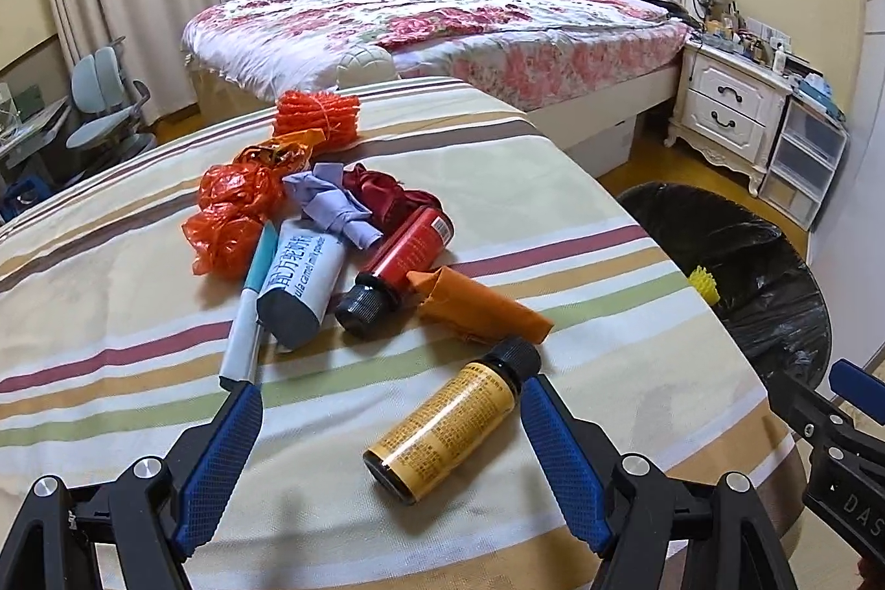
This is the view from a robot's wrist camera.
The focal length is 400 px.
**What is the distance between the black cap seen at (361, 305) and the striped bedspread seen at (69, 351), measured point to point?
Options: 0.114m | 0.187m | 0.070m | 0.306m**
0.187m

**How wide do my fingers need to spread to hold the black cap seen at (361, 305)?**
0.018m

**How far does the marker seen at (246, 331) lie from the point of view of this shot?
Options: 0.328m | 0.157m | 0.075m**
0.157m

